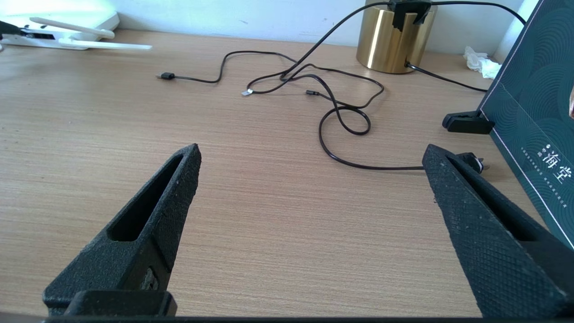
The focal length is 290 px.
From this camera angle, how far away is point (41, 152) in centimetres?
35.3

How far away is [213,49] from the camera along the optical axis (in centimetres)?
58.7

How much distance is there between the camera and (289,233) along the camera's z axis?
279mm

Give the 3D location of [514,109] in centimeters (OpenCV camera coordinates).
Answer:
(28.7, -6.5, 36.2)

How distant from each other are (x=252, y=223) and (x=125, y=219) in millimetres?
211

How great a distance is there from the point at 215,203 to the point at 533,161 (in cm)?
35.5

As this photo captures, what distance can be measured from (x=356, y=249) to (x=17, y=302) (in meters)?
0.277

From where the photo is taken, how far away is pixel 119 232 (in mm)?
77

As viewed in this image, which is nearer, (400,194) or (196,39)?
(400,194)

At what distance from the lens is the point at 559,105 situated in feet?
0.971

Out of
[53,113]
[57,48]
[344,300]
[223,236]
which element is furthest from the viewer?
[57,48]

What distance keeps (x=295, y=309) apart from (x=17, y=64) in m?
0.619

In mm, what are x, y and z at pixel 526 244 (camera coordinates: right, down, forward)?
(59, 20, 70)

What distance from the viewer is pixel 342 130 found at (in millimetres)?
402

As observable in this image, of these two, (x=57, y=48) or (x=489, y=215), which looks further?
(x=57, y=48)

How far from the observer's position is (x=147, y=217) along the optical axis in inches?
3.32

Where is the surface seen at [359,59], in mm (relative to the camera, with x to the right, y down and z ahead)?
(138, -194, 556)

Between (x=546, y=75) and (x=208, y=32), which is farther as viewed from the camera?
(x=208, y=32)

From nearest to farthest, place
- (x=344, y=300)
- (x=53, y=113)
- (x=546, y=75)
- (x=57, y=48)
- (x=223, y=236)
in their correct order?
(x=344, y=300) → (x=223, y=236) → (x=546, y=75) → (x=53, y=113) → (x=57, y=48)

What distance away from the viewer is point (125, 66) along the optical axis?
51.8 centimetres

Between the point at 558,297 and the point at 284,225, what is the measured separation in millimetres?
235

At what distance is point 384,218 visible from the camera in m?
0.296

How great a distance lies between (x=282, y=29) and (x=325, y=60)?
0.127 meters
